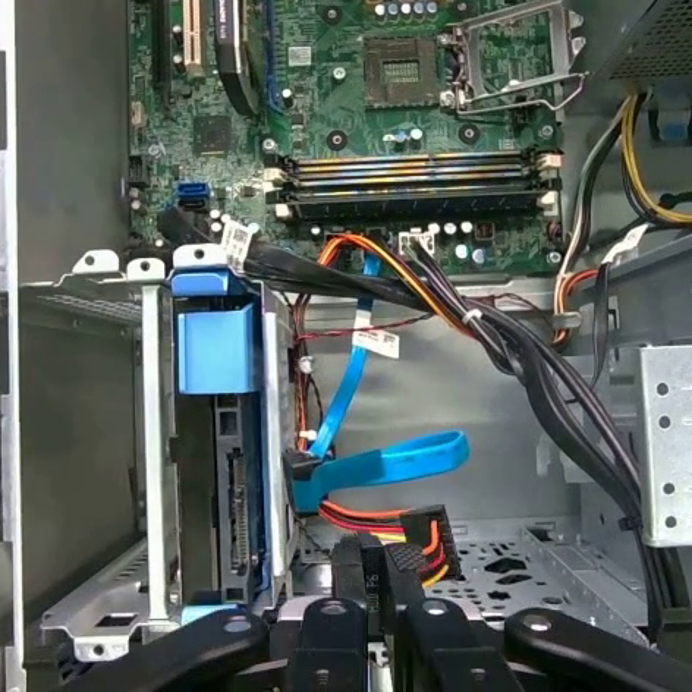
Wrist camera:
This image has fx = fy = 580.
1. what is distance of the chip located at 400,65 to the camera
331 mm
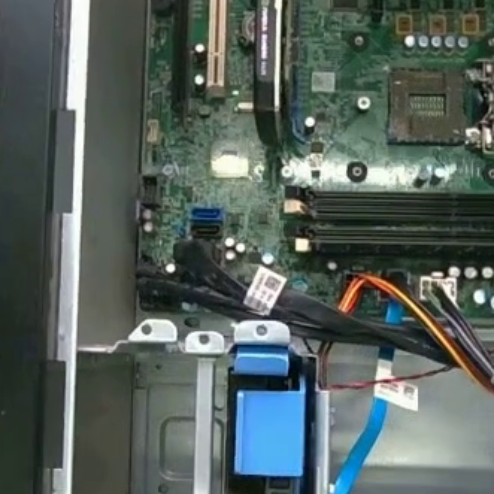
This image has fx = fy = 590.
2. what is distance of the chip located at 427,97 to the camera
328 mm
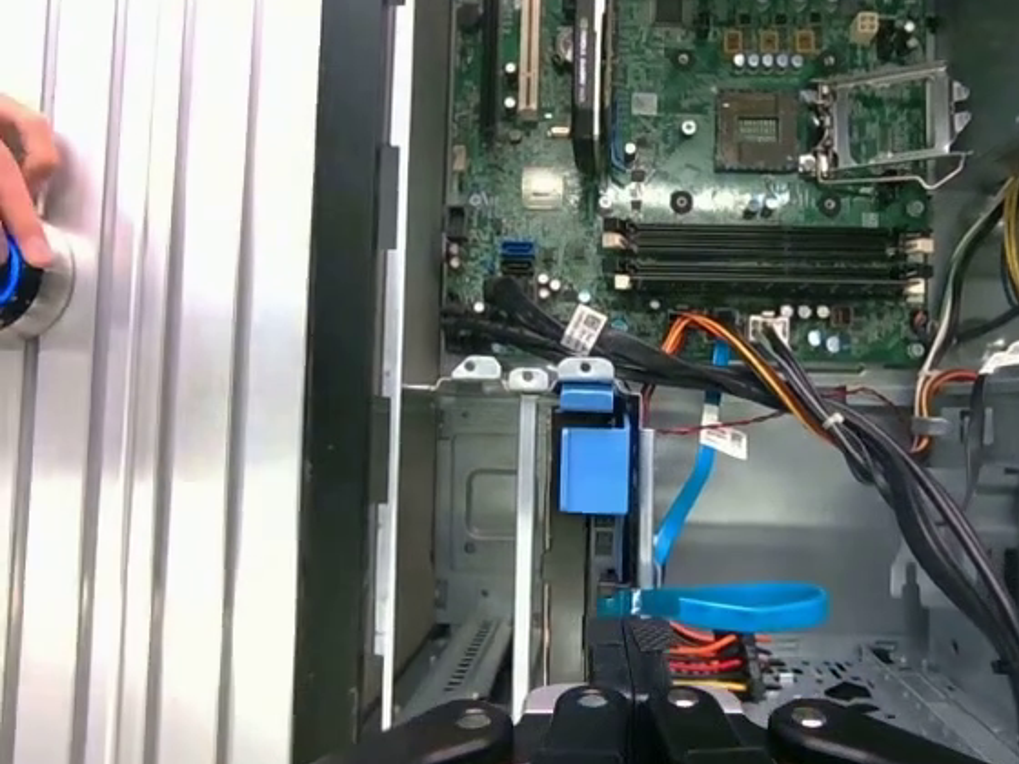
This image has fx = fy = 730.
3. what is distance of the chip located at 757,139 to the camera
367 mm
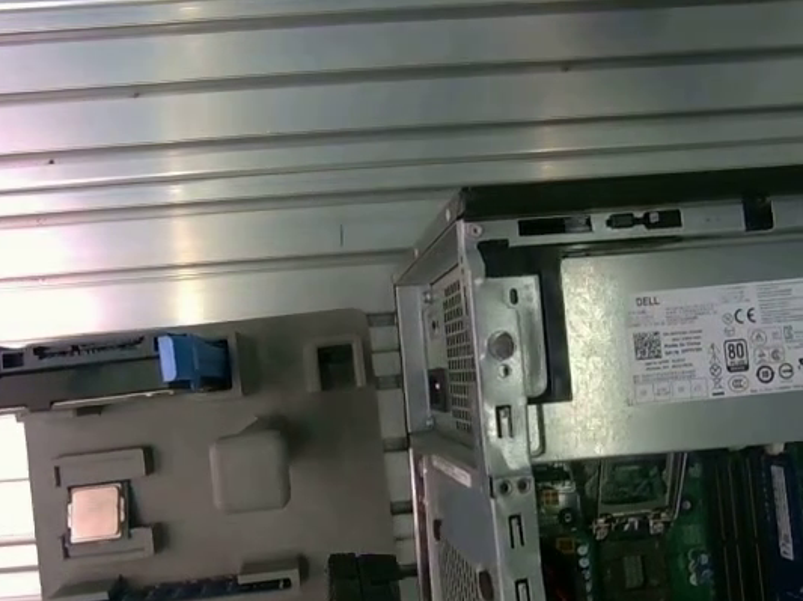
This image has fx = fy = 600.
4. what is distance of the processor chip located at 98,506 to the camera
357 mm
